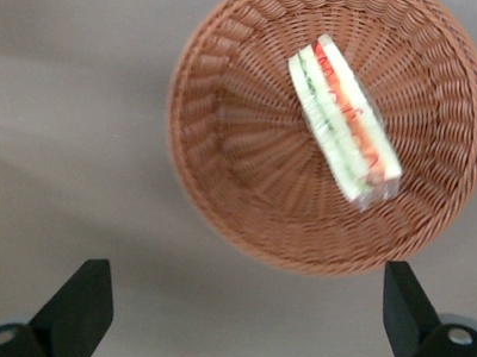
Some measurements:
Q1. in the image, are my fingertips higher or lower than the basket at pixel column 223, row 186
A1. lower

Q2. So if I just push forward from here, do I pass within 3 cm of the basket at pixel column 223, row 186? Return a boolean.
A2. false

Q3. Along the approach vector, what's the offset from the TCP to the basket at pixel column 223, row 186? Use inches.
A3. 12 in

